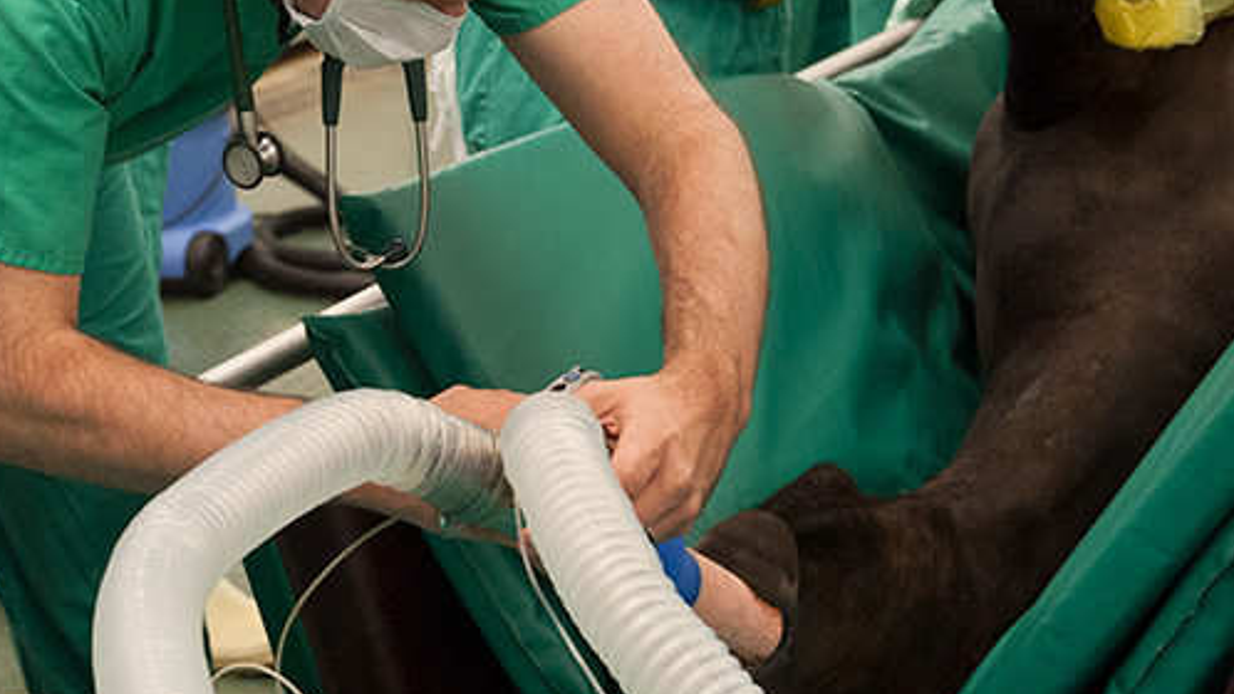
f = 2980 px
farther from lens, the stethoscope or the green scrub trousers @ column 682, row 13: the green scrub trousers
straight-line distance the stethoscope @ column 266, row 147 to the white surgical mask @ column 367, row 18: 0.13 meters
